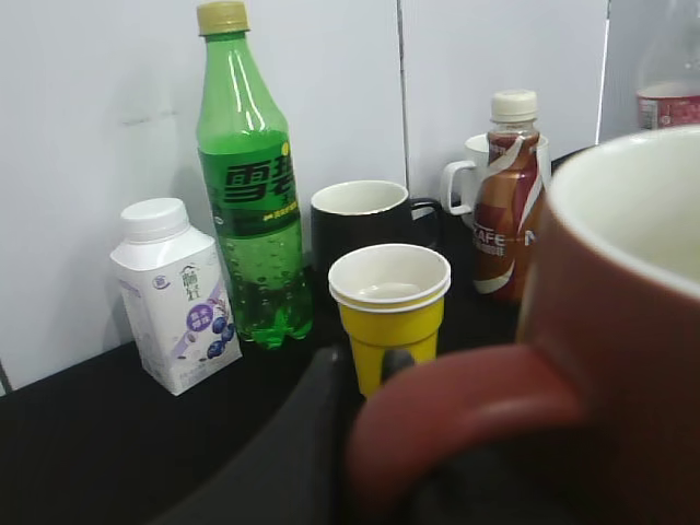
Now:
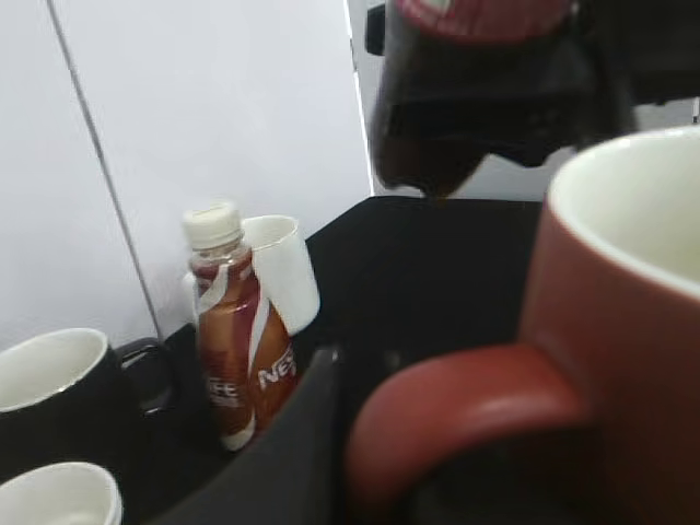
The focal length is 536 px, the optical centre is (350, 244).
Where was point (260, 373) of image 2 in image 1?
[527, 232]
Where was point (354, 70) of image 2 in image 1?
[607, 17]
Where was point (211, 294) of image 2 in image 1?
[502, 161]
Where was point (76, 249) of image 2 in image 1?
[372, 130]
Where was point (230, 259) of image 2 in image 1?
[523, 135]
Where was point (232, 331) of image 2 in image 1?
[512, 193]
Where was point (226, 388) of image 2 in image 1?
[497, 239]
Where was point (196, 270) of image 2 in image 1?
[493, 140]
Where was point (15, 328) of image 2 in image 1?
[327, 179]
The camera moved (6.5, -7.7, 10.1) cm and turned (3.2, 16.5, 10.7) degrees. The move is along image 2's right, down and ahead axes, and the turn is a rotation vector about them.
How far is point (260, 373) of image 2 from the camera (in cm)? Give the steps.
Match in image 1: (527, 232)
Lens distortion: small
Without the rotation = (527, 232) rotated by (-3.2, -16.5, -10.7) degrees = (365, 245)
Shift in y = 245 - 373 = -128 px
Pixels from centre = 245 - 244 = 1 px
Depth = (focal length · move down - pixels from centre · move ahead) / shift = (536 · (-7.7) - 1 · 10.1) / (-128) = (-4127.2 - 10.1) / (-128) = -4137.3 / (-128) = 32.3 cm
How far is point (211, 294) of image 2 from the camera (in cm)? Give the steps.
Match in image 1: (502, 161)
Lens distortion: small
Without the rotation = (502, 161) rotated by (-3.2, -16.5, -10.7) degrees = (330, 182)
Shift in x = 330 - 211 = 119 px
Pixels from centre = 330 - 350 = -20 px
Depth = (focal length · move right - pixels from centre · move ahead) / shift = (536 · 6.5 - (-20) · 10.1) / 119 = (3484 - (-202)) / 119 = 3686 / 119 = 31.0 cm
